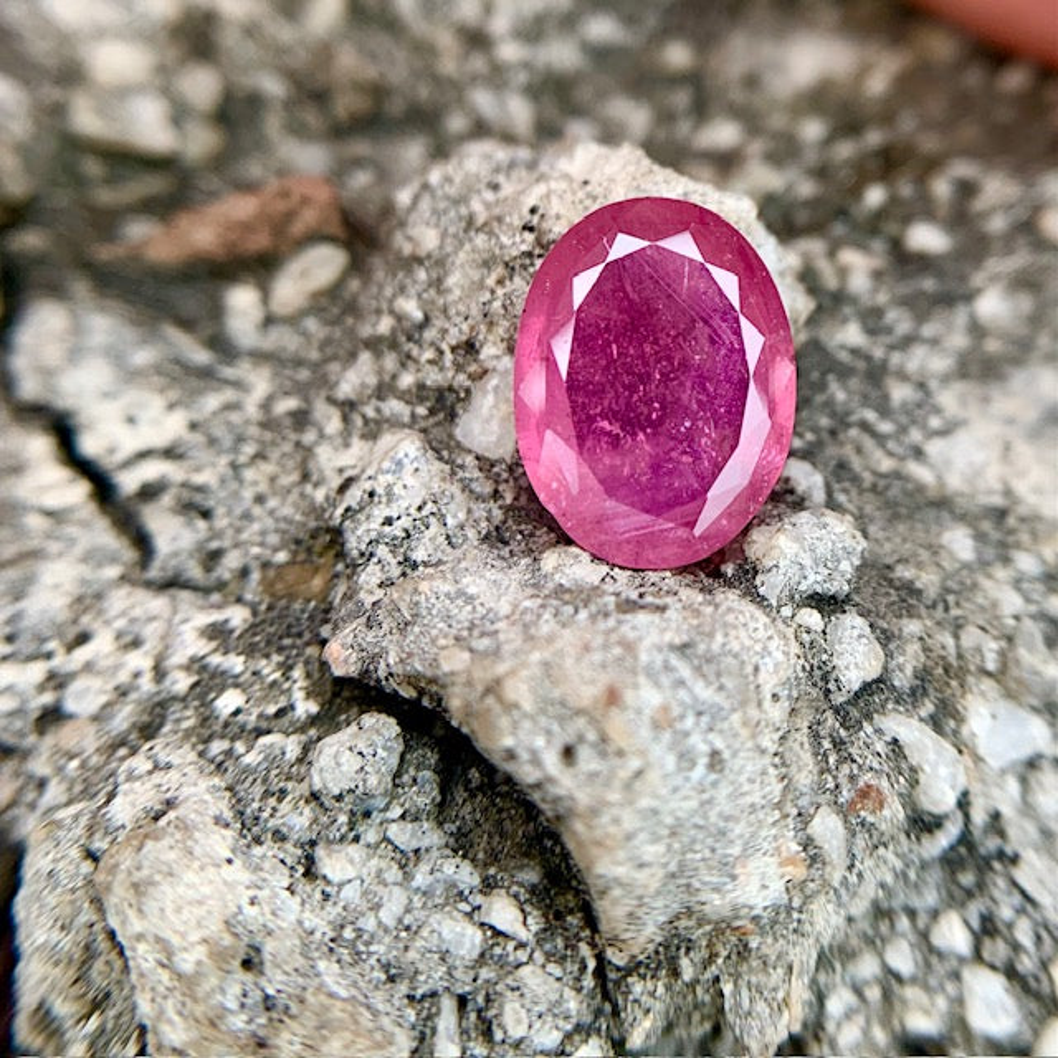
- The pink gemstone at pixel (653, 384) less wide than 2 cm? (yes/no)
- Yes
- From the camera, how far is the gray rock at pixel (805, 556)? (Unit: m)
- 0.051 m
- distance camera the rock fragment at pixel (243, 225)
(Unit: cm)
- 6.2 cm
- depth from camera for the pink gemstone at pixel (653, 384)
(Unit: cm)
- 5.0 cm
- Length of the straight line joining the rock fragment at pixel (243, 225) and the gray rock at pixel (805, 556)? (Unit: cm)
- 2.6 cm
